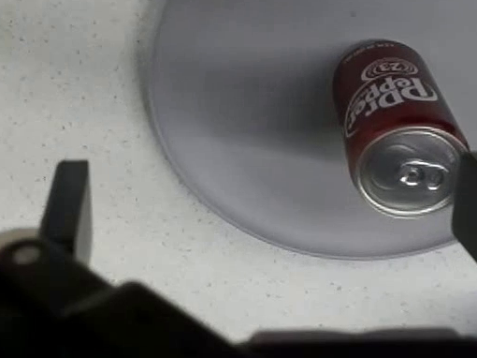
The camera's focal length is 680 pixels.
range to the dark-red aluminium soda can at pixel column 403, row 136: 32 centimetres
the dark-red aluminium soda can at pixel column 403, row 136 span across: 5 centimetres
